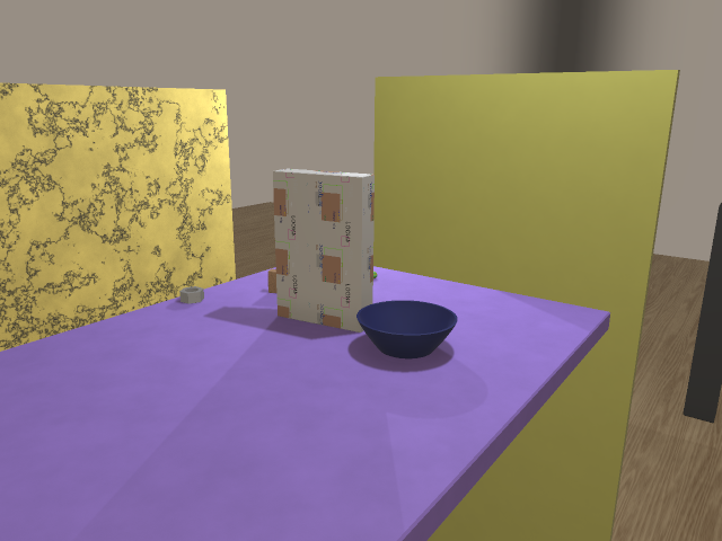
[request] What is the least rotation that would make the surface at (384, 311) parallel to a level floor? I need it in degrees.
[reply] 59 degrees
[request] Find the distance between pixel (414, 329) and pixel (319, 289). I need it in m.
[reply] 0.141 meters
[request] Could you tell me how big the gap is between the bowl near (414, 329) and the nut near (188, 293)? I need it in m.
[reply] 0.289 meters
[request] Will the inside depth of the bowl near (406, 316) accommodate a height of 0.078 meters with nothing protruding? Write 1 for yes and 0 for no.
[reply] 0
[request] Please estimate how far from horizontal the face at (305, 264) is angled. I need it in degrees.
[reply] 90 degrees
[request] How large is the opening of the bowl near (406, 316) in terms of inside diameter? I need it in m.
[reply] 0.120 meters
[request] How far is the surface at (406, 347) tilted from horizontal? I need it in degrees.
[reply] 55 degrees
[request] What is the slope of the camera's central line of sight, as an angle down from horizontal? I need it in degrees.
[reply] 16 degrees
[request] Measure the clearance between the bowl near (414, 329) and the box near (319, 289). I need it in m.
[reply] 0.011 meters
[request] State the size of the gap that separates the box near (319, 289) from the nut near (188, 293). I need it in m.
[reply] 0.141 meters
